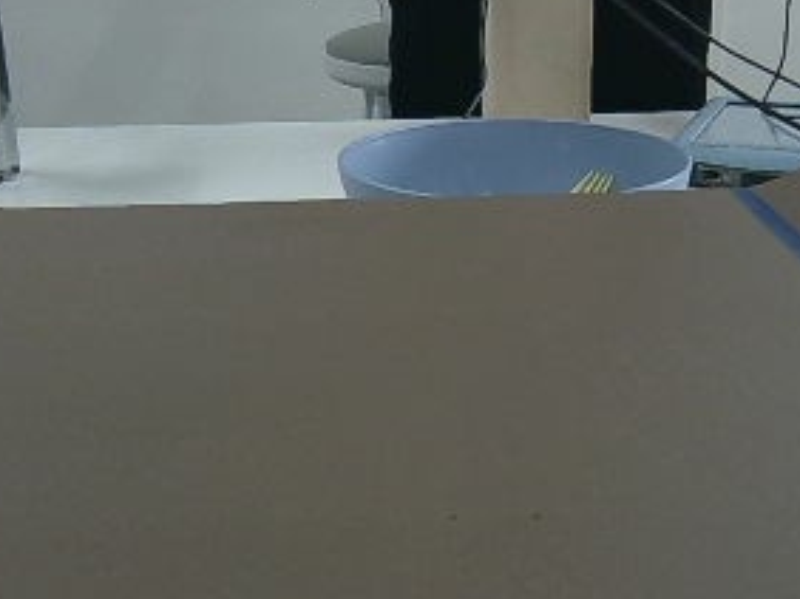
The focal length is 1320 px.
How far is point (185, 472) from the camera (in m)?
0.371
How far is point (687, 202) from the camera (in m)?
0.620
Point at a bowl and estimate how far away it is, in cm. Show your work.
Position in the image: (497, 157)
Endpoints: (339, 158), (687, 158)
Size in pixels = 687 - 339 = 348 px
True size ~ 19.7 cm
Depth = focal length * true size / size in pixels = 1320 * 19.7 / 348 = 74.7 cm
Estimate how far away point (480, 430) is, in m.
0.395
